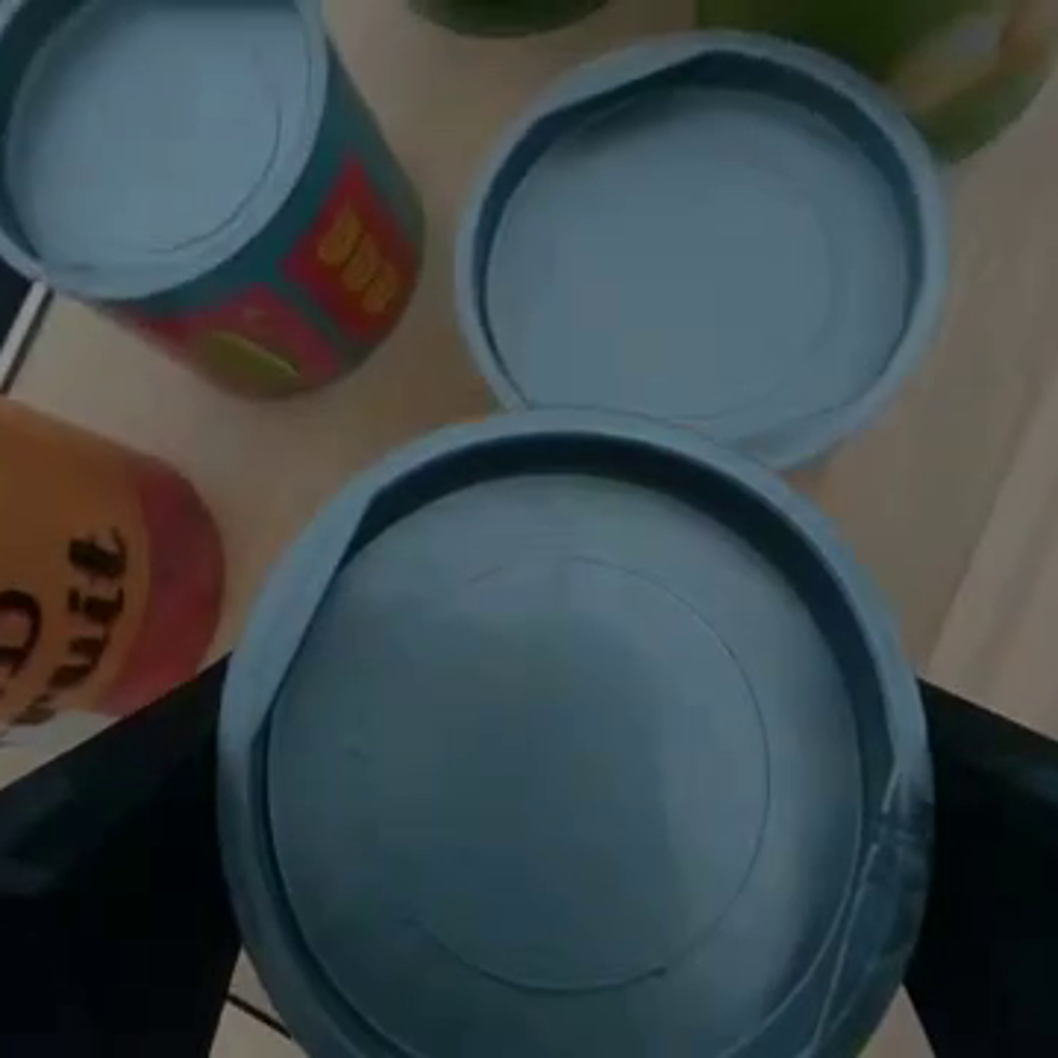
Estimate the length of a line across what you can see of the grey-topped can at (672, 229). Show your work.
Actual span ≈ 6.2 cm
Edge pixels: (478, 186), (940, 289)
Apparent span = sqrt((940 - 478)^2 + (289 - 186)^2) = 473 px
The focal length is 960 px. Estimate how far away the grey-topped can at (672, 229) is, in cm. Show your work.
Distance from the camera = focal length * actual span / apparent span = 960 * 6.2 / 473 = 12.6 cm
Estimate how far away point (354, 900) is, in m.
0.083
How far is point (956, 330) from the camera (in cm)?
17.3
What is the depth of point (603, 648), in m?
0.087
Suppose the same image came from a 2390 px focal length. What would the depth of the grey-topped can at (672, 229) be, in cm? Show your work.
Distance from the camera = focal length * actual span / apparent span = 2390 * 6.2 / 473 = 31.3 cm
